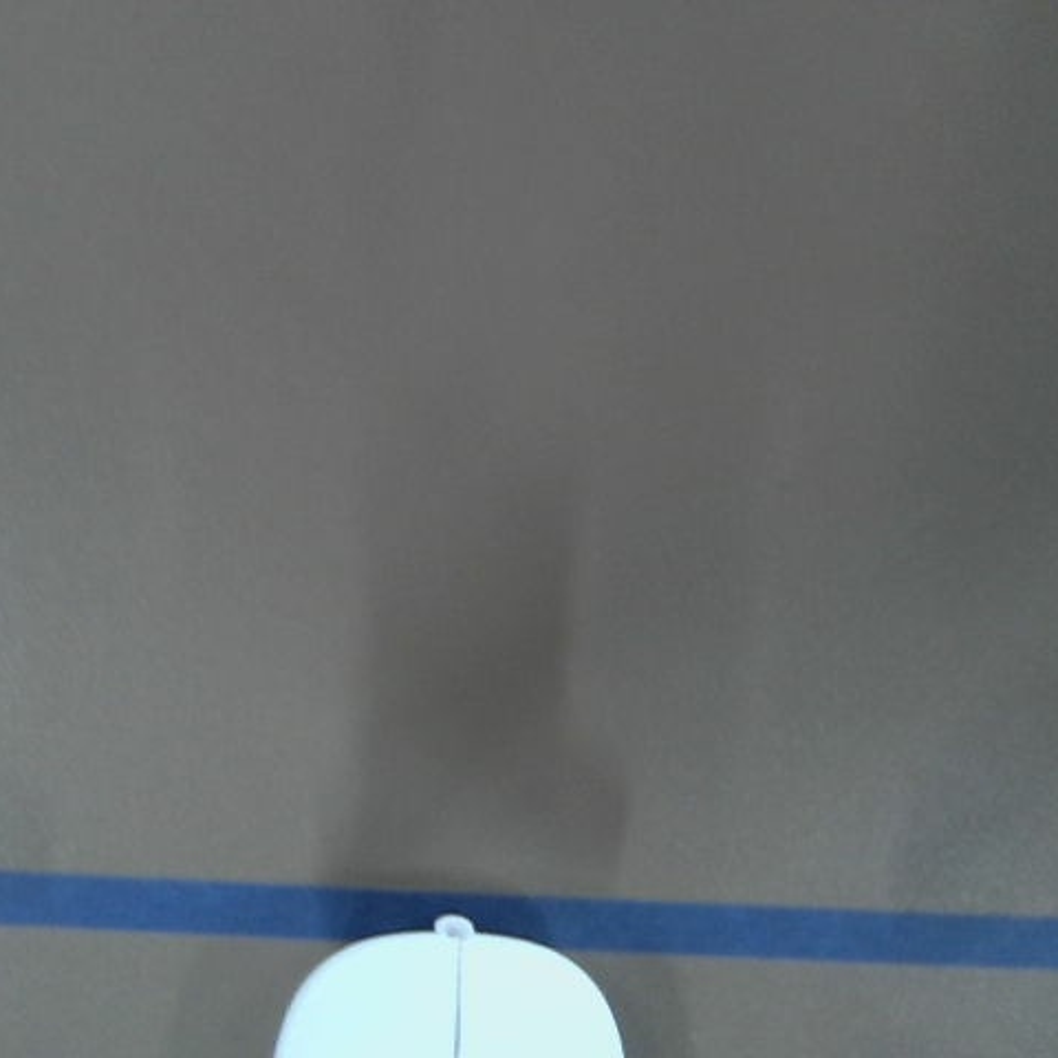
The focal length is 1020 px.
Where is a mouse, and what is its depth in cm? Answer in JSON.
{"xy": [450, 990], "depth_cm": 14.9}
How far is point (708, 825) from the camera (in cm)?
16.8
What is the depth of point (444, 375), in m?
0.15
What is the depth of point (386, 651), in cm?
16.1
